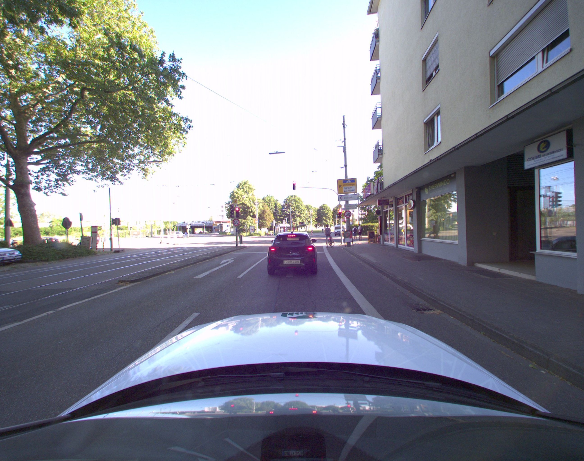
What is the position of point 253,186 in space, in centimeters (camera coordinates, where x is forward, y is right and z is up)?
(6067, -1178, 1160)

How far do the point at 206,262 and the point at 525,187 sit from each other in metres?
12.5

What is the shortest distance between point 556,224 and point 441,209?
17.4 ft

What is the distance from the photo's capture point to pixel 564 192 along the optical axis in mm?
4346

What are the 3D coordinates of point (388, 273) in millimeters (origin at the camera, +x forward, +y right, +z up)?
(6768, 2868, -1350)

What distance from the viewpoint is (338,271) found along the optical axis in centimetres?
763

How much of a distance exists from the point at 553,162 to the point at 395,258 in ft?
17.7

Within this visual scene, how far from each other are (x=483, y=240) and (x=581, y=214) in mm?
3228

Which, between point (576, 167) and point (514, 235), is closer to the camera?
point (576, 167)

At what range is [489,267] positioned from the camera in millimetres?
6306

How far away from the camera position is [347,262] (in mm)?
9747

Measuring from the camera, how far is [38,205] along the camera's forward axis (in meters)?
15.1

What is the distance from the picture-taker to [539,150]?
15.2 feet

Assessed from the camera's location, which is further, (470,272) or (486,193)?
(486,193)

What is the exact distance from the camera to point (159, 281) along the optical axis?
6.64 metres

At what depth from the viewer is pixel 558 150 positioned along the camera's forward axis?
14.0 feet

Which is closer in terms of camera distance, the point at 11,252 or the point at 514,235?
the point at 514,235

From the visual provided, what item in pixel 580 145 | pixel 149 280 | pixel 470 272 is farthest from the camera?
pixel 149 280

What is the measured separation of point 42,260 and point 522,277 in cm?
2191

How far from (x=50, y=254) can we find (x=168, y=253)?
6393 mm

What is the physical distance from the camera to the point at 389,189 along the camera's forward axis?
10.9m

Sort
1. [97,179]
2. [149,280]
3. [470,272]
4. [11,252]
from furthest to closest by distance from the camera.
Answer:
[97,179]
[11,252]
[149,280]
[470,272]

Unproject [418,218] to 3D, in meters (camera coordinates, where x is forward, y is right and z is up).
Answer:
(10.56, 5.89, 0.54)
